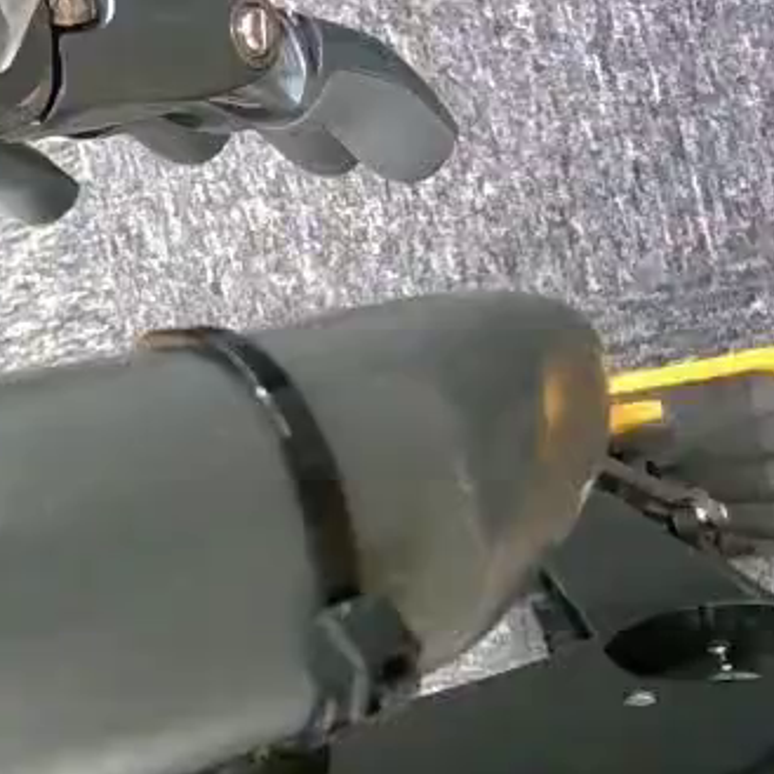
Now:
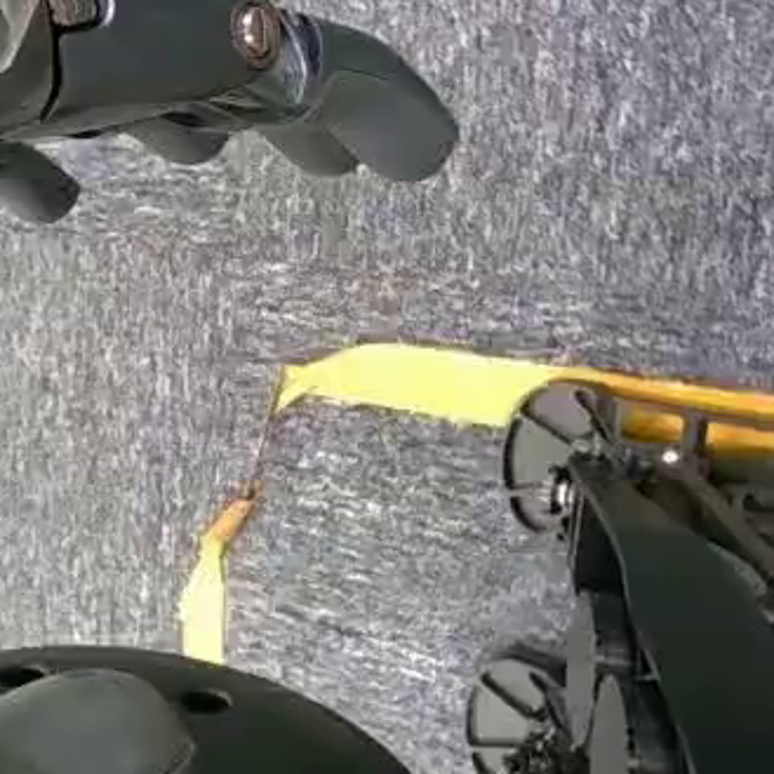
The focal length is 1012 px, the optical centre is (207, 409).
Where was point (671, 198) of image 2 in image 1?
[493, 230]
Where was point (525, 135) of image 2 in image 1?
[355, 216]
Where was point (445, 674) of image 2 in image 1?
hidden
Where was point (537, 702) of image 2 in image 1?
hidden
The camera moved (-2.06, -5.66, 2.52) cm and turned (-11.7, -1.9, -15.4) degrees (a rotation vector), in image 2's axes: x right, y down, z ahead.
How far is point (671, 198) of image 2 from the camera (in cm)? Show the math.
Same point in image 1: (493, 230)
Lens distortion: small
With the camera's turn undone = (493, 230) rotated by (11.7, 1.9, 15.4) degrees = (614, 100)
Parallax in y = 100 − 198 = -98 px
Pixels from centre = 100 − 409 = -309 px
Depth = (focal length × move down − pixels from centre × move ahead) ÷ parallax = (1012 × (-5.66) − (-309) × 2.52) ÷ (-98) = (-5727.92 − (-778.68)) ÷ (-98) = -4949.24 ÷ (-98) = 50.5 cm
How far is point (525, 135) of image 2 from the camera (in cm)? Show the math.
Same point in image 1: (355, 216)
Lens distortion: small
With the camera's turn undone = (355, 216) rotated by (11.7, 1.9, 15.4) degrees = (477, 46)
Parallax in y = 46 − 135 = -89 px
Pixels from centre = 46 − 409 = -363 px
Depth = (focal length × move down − pixels from centre × move ahead) ÷ parallax = (1012 × (-5.66) − (-363) × 2.52) ÷ (-89) = (-5727.92 − (-914.76)) ÷ (-89) = -4813.16 ÷ (-89) = 54.1 cm
